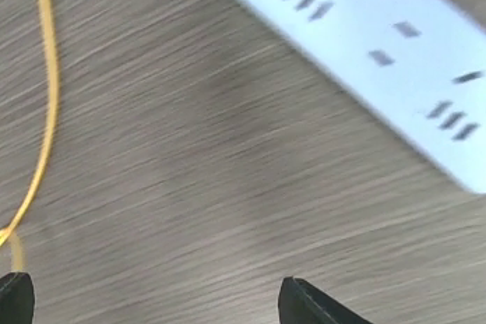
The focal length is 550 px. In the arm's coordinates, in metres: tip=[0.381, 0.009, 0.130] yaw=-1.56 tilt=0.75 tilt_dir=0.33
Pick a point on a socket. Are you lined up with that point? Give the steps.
Socket: at (423, 67)
Spot straight below the gripper: (228, 223)
Error right in the image ≈ 0.076 m
Error up in the image ≈ 0.066 m
Image right, in the arm's axes = (cos(yaw), sin(yaw)) = (cos(-1.56), sin(-1.56)) = (0.011, -1.000)
Image up, in the arm's axes = (-sin(yaw), cos(yaw)) = (1.000, 0.011)
Move = error right × image right + error up × image up = 0.076 × (0.011, -1.000) + 0.066 × (1.000, 0.011) = (0.067, -0.075) m
New position = tip + move = (0.381, 0.009) + (0.067, -0.075) = (0.448, -0.066) m
Length of the move = √(0.067² + (-0.075)²) = 0.101 m
Lined up (within 0.02 m)? 0.101 ≥ 0.02, so no
